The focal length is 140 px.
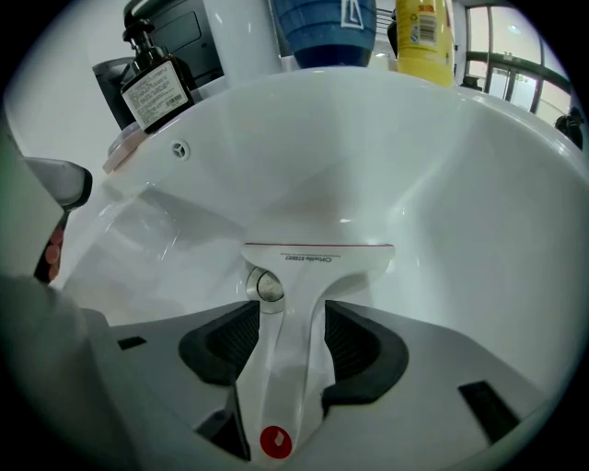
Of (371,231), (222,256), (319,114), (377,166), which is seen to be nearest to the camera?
(319,114)

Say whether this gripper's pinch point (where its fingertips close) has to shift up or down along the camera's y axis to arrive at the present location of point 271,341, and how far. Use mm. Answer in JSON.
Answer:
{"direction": "down", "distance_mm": 60}

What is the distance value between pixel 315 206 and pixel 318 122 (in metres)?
0.080

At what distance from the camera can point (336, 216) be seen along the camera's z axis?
14.8cm

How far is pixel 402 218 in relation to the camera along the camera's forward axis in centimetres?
12.6

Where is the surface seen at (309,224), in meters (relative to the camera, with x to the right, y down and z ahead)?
(0.018, -0.008, 0.153)

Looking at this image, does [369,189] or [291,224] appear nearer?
[369,189]

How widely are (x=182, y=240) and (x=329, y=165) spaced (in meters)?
0.212

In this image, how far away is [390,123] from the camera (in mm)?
77

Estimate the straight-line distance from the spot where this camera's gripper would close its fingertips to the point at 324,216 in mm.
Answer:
93

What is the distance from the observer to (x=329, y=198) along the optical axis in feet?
0.448

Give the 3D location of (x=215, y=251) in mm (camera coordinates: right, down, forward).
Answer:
(-99, 25, 164)

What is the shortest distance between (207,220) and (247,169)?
3.63 inches

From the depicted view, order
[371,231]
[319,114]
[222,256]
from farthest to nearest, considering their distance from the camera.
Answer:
[222,256] > [371,231] > [319,114]

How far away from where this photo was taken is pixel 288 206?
150 millimetres

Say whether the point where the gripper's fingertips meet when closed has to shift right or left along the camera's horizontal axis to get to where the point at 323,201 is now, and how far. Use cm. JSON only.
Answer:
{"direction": "right", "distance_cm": 3.8}

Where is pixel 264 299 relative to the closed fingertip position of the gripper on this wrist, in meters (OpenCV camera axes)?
(-0.023, 0.018, 0.030)

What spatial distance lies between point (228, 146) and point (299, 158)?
0.220 feet

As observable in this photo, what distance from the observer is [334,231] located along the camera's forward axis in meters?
0.146

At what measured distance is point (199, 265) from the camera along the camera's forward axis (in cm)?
16.0

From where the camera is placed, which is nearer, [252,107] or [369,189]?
[252,107]

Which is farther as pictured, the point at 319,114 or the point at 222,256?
the point at 222,256

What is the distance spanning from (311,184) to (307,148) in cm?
3.4

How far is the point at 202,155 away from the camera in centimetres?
11.6

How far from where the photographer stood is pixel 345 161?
10.9 cm

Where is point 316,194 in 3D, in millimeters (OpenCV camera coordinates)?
(23, -38, 136)

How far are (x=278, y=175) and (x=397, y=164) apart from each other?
11.0cm
